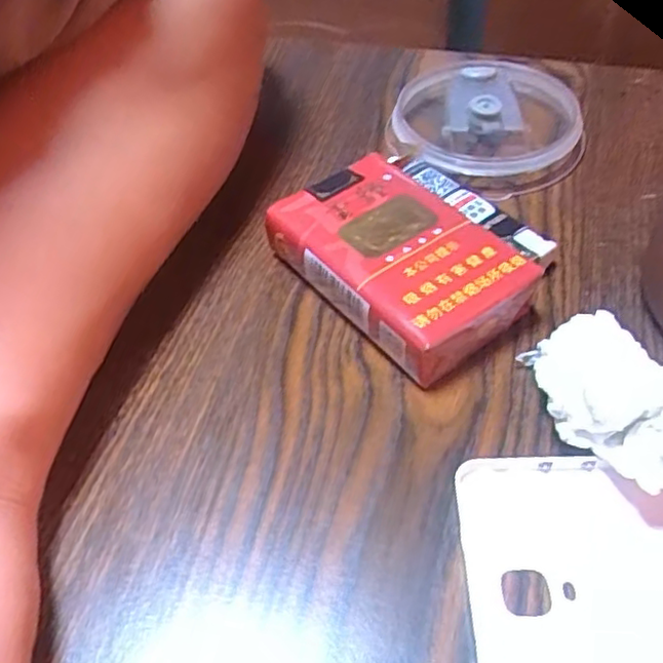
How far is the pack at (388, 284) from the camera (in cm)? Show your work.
Edges: (320, 181), (494, 339)
Physical size ≈ 8.2 cm
Apparent size = sqrt((494 - 320)^2 + (339 - 181)^2) = 235 px
Focal length ≈ 700 px
Depth = focal length * physical size / apparent size = 700 * 8.2 / 235 = 24.4 cm
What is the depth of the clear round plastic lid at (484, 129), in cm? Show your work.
Edges: (384, 132), (585, 132)
Physical size ≈ 8.8 cm
Apparent size = 585 - 384 = 201 px
Depth = focal length * physical size / apparent size = 700 * 8.8 / 201 = 30.6 cm
